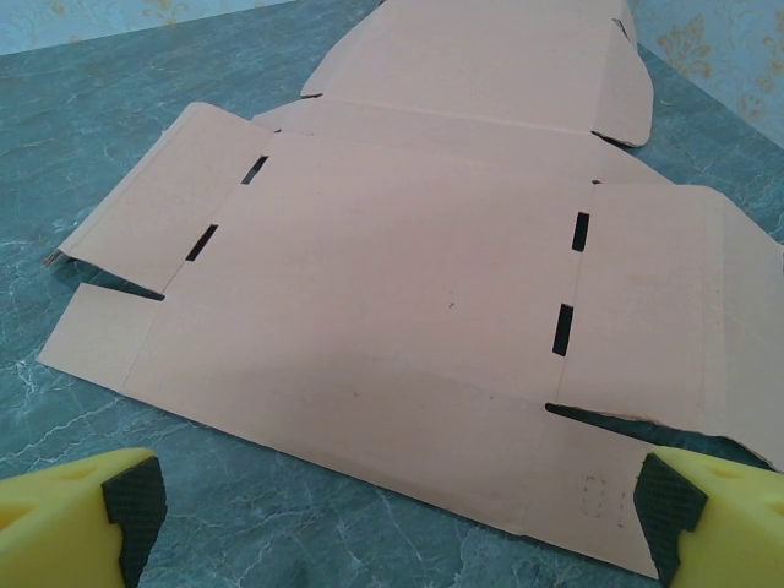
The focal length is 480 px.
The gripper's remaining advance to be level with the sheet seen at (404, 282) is 9.3 centimeters.
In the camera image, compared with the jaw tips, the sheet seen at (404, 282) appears higher.
